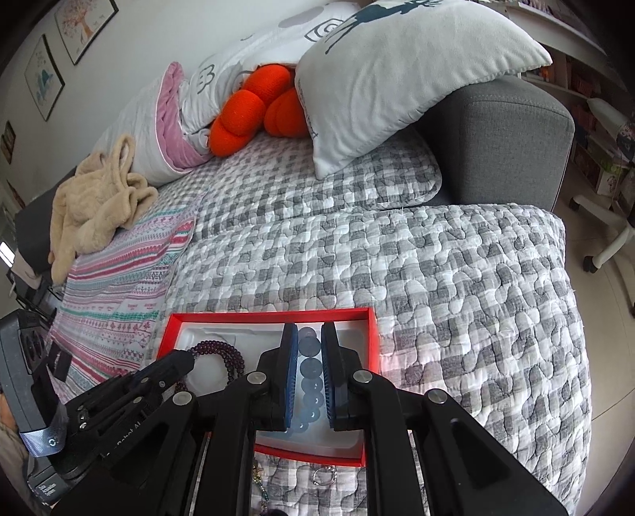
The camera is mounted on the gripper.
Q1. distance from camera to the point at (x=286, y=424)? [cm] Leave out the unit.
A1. 6.4

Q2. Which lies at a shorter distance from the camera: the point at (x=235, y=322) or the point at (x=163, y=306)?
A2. point at (x=235, y=322)

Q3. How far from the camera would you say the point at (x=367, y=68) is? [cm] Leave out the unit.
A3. 22.5

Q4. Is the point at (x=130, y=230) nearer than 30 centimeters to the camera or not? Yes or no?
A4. No

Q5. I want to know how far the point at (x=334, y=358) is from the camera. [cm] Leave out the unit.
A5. 8.8

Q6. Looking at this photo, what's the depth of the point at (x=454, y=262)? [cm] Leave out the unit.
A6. 19.8

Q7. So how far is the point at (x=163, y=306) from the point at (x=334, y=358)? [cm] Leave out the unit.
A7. 31.7

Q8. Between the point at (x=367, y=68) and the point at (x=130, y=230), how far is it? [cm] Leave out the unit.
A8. 75.6

